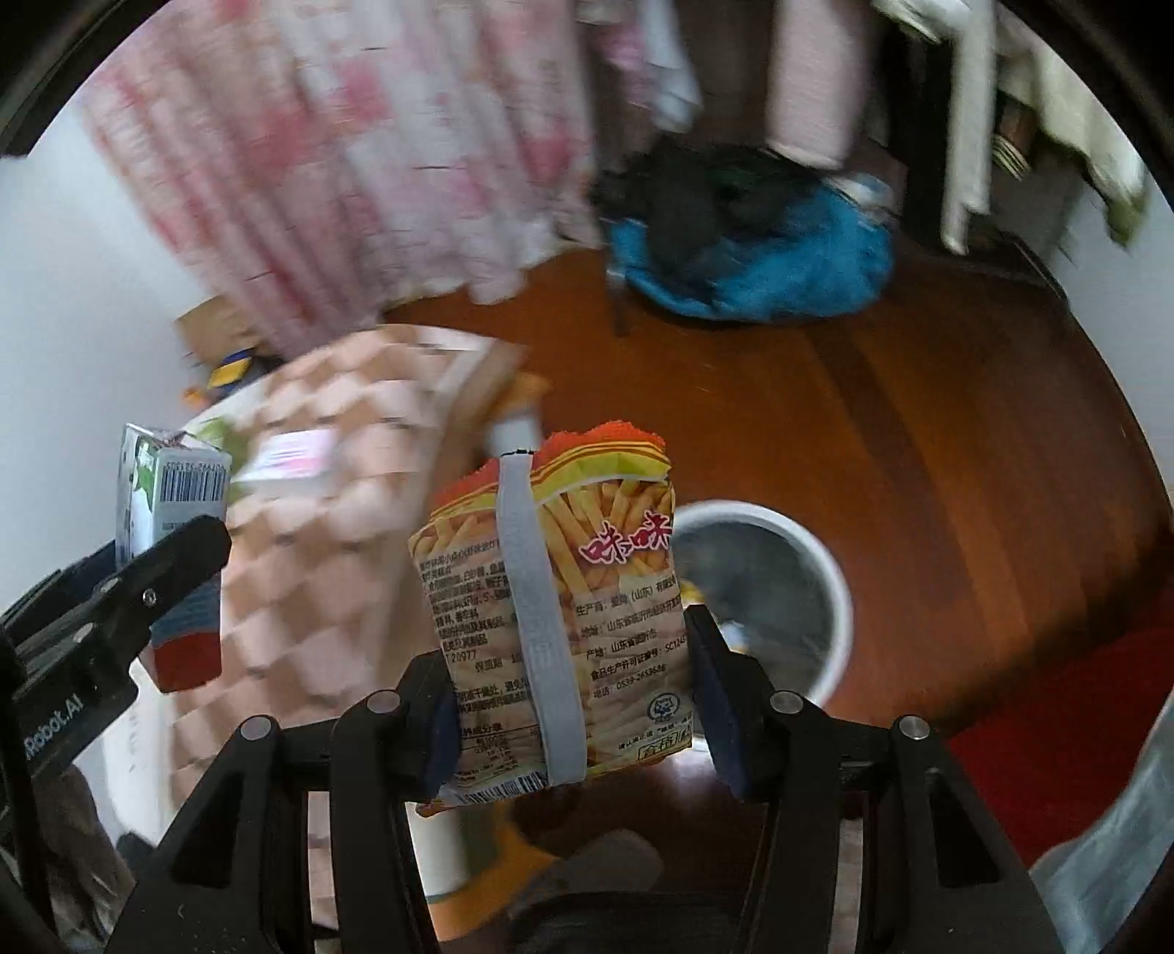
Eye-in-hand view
**Before I pick it up, is the yellow snack bag at <544, 558> wider than 1 inch? Yes or no?**
yes

**If I'm looking through this camera, how far away is the yellow snack bag at <544, 558>? No need to be exact.**
approx. 4 inches

